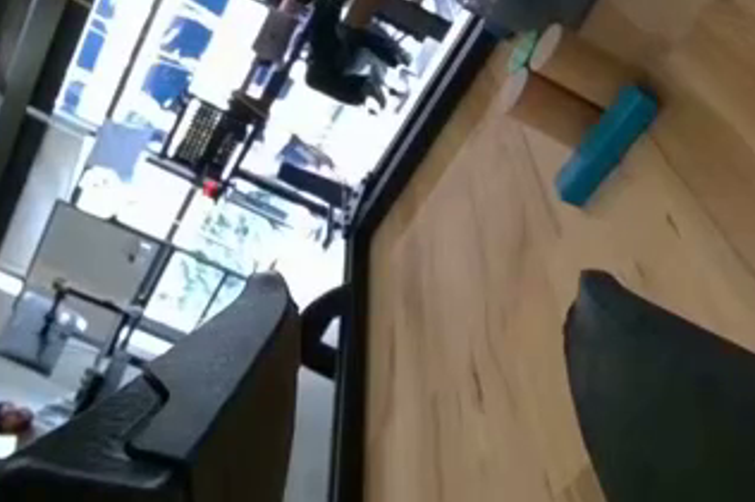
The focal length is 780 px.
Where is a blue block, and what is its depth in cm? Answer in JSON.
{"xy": [624, 123], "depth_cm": 38.6}
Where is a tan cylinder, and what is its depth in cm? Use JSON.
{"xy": [545, 108], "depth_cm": 44.0}
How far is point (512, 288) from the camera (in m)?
0.44
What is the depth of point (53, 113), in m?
4.49
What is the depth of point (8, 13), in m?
4.33
